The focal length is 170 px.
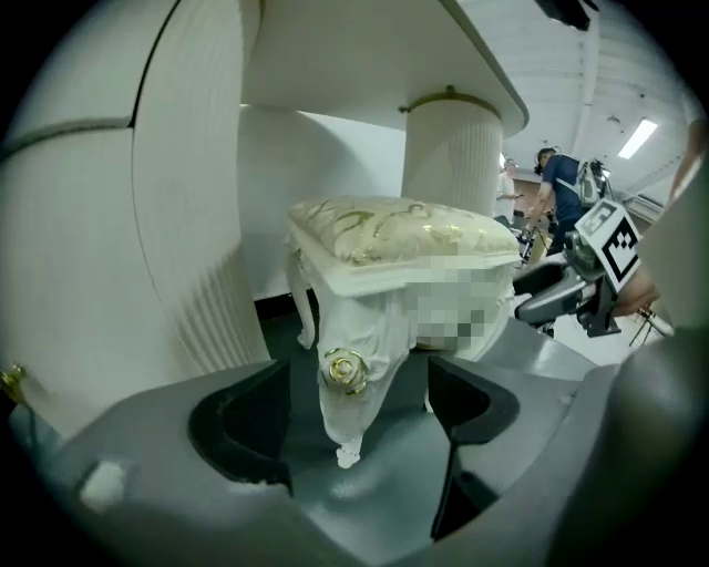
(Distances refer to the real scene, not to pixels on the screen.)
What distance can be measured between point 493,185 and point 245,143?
704 millimetres

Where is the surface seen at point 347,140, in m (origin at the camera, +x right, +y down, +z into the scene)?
(-0.036, -0.544, 0.535)

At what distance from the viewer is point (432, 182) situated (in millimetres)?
354

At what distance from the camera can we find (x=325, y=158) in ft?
1.715

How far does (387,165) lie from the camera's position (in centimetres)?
67.1

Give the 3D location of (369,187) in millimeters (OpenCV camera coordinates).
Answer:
(55, -404, 672)

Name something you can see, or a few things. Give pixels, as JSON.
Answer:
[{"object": "white table", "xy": [201, 199]}, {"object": "white carved stool", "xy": [387, 250]}, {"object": "gold rose", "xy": [347, 377]}]

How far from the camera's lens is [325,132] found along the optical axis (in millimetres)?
479

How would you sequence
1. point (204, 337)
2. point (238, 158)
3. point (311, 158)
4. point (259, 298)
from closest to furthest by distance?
point (204, 337) < point (238, 158) < point (311, 158) < point (259, 298)

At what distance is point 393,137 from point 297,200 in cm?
56.5

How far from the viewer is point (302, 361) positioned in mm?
453

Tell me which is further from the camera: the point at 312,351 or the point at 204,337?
the point at 312,351

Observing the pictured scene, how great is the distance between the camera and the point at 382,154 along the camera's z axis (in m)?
0.638

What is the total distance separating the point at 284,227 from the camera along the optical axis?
1.770ft

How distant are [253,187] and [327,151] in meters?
0.293

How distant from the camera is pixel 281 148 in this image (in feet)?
1.414

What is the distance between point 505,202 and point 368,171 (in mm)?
2768

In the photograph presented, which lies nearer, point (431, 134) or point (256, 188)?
point (431, 134)
